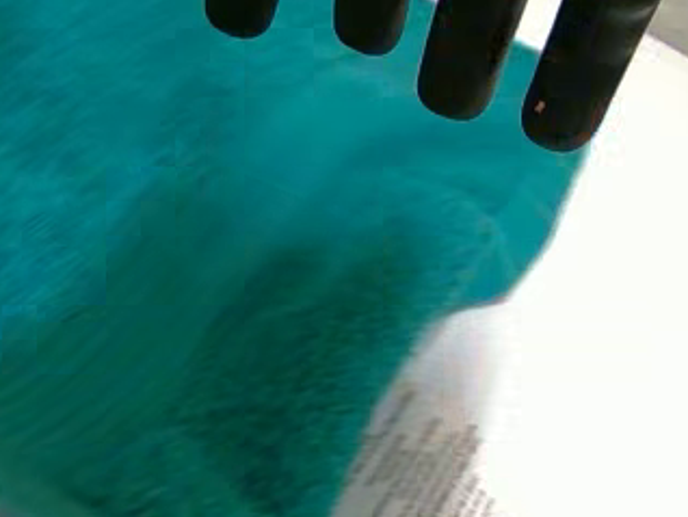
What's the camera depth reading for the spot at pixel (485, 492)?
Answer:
Roughly 20.3 cm.
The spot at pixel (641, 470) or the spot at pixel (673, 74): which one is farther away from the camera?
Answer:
The spot at pixel (673, 74).
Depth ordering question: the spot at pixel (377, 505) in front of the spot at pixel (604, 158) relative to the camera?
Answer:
Yes.
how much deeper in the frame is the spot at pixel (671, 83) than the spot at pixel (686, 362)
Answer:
Roughly 26.7 cm.
